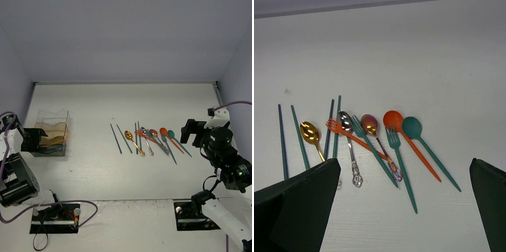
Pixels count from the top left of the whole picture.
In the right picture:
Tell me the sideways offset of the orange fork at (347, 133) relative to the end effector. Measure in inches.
I'd say 4.6 in to the left.
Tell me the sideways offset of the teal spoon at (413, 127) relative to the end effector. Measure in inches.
I'd say 0.8 in to the right.
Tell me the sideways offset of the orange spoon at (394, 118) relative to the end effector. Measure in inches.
I'd say 0.8 in to the left.
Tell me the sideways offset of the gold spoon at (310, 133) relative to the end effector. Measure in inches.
I'd say 7.7 in to the left.
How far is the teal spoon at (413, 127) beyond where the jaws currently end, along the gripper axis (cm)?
Roughly 22.0 cm.
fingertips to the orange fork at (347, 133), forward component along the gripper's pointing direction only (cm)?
That'd be 21.8 cm.
